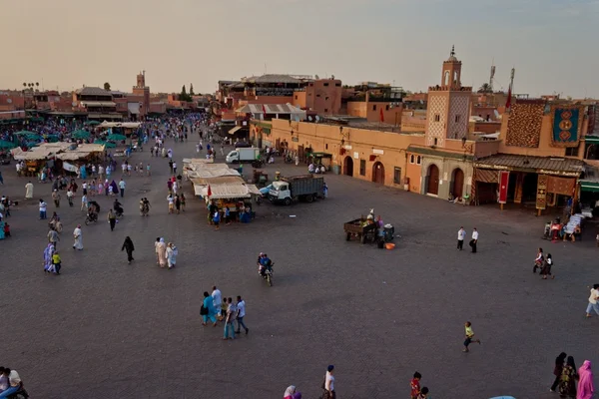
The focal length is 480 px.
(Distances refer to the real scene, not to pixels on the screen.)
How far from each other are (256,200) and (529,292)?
16360mm

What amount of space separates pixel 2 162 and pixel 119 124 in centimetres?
1914

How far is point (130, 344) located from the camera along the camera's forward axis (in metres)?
11.0

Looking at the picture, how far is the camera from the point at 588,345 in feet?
36.7

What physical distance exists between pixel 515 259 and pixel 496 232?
3782 mm

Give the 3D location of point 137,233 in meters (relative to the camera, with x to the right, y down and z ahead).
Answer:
(-6.87, 1.46, 20.36)

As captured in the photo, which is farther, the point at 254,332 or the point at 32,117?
the point at 32,117

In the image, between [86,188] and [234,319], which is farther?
[86,188]

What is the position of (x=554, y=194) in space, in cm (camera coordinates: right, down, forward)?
(1338, -29, 2523)

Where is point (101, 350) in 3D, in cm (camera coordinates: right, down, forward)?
(-440, 336, 1067)

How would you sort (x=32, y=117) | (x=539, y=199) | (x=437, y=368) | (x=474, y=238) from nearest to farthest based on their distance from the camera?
(x=437, y=368), (x=474, y=238), (x=539, y=199), (x=32, y=117)

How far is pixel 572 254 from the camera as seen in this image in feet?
59.1

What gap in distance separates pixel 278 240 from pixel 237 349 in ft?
29.3

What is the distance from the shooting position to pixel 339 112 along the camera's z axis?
69.6m

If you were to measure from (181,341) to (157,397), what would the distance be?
7.18 ft

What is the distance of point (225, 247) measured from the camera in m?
18.6

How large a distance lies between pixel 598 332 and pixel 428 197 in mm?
17764

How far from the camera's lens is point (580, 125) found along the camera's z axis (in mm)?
24781

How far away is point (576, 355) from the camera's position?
421 inches

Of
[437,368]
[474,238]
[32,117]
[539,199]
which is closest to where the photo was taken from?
[437,368]

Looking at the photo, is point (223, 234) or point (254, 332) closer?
point (254, 332)

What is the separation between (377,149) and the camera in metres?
34.1

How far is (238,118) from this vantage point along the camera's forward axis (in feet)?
219
